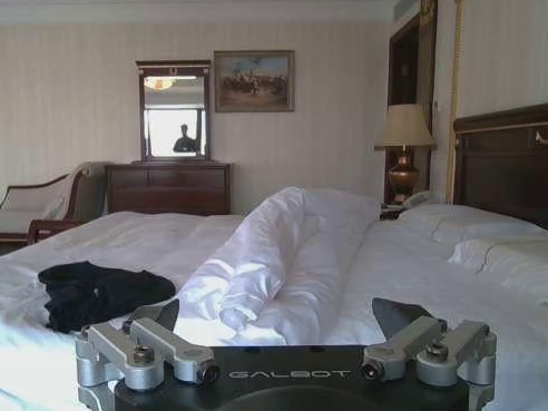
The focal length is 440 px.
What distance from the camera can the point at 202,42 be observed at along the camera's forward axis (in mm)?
4297

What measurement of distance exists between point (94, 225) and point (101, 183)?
2.07 metres

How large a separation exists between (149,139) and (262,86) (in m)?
1.24

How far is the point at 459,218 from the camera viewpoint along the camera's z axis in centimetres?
209.3

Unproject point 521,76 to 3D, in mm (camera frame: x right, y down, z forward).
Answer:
(1188, -621, 2159)

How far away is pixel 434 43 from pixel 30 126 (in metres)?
3.82

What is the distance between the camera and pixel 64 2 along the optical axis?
13.712ft

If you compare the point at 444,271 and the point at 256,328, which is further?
the point at 444,271

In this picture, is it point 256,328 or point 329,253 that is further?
point 329,253

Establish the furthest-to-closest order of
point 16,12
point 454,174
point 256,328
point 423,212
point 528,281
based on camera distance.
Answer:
point 16,12 → point 454,174 → point 423,212 → point 528,281 → point 256,328

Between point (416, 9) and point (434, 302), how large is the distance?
3.12 meters

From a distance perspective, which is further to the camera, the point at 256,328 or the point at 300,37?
the point at 300,37

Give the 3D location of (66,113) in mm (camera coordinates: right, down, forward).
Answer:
(-2101, -936, 4337)

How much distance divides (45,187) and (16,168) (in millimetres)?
417

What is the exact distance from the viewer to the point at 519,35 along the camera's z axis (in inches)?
86.00

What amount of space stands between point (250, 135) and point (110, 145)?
1419mm

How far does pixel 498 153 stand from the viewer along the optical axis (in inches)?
90.32

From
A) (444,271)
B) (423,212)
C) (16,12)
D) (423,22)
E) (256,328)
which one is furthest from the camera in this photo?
(16,12)

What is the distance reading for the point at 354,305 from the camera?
3.886 ft

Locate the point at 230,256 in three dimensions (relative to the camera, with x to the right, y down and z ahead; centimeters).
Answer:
(-10.1, 11.8, 100.4)

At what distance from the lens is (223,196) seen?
4.02m

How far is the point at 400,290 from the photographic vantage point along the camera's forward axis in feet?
4.35

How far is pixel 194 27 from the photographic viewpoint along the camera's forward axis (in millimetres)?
4275
